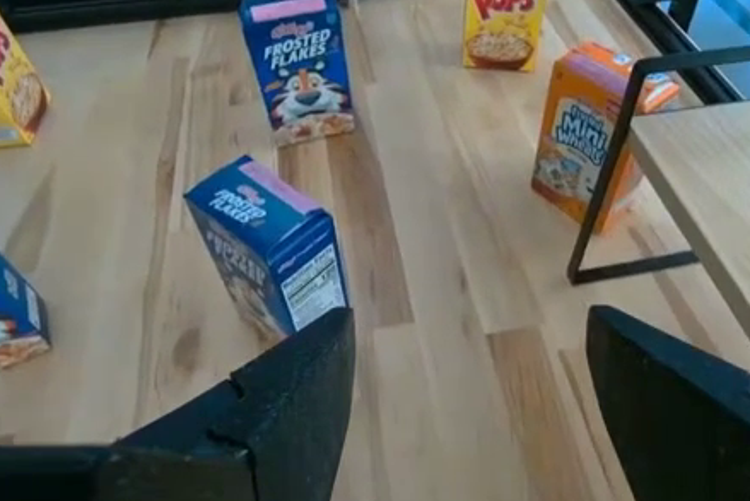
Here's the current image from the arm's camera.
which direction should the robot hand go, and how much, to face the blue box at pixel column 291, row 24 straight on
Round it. left: 11 cm and up: 6 cm
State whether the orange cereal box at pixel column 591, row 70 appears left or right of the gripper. right
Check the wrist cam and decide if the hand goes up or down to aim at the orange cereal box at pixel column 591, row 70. up
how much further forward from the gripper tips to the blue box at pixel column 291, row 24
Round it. roughly 35 cm
